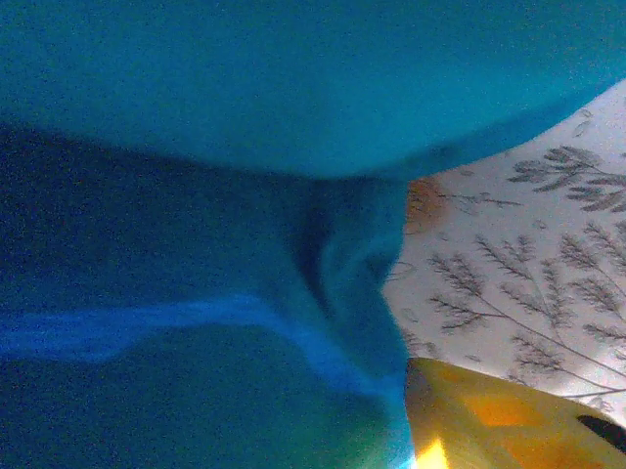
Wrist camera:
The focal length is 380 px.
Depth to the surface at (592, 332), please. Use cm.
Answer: roughly 13.9 centimetres
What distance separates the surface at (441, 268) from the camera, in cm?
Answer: roughly 16.2 centimetres
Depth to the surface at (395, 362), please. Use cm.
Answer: roughly 14.6 centimetres
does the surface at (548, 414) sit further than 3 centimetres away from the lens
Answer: yes
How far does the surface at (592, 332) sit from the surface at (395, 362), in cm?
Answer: roughly 7.3 centimetres
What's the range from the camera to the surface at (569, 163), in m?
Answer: roughly 0.154 metres
